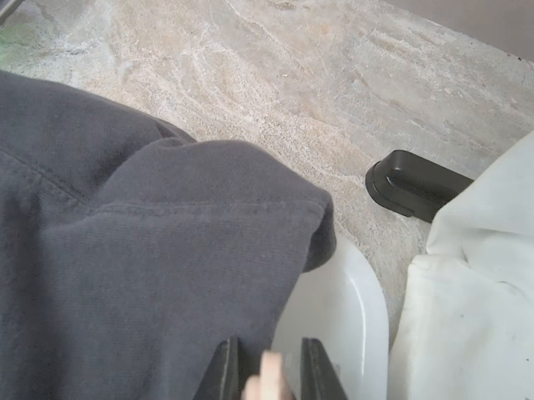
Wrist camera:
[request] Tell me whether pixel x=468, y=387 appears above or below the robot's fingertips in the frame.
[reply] below
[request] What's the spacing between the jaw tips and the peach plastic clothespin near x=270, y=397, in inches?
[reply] 1.0
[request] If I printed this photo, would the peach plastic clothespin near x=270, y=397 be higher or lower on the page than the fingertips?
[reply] lower
